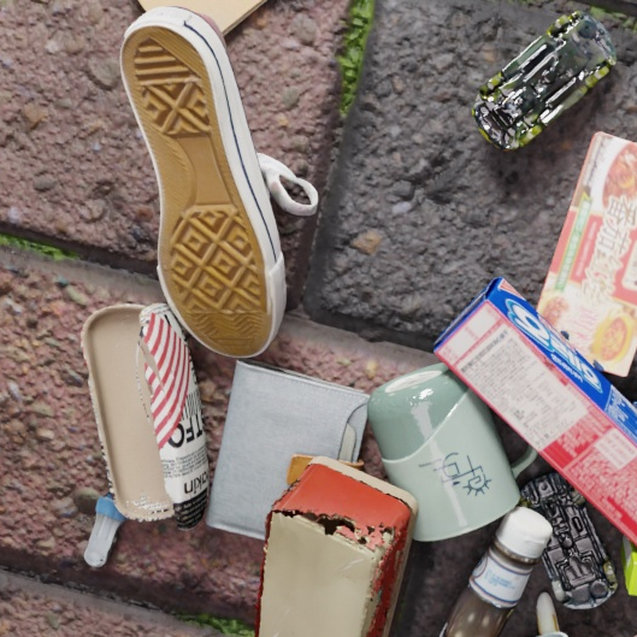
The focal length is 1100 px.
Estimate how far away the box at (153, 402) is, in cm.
79.1
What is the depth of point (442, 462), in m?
0.736
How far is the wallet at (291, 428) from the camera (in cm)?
80.9
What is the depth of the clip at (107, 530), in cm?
84.5
